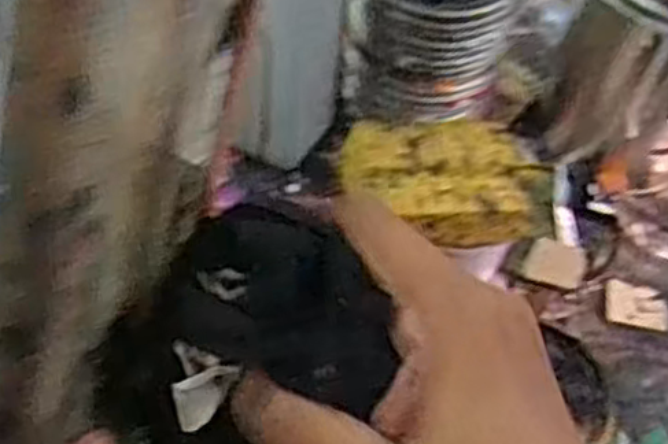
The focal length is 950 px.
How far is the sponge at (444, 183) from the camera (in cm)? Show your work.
Edge pixels: (338, 180), (552, 181)
True span ~ 12.4 cm
Apparent span = sqrt((552 - 338)**2 + (181 - 180)**2) = 214 px
Depth = focal length * true span / apparent span = 950 * 12.4 / 214 = 55.0 cm
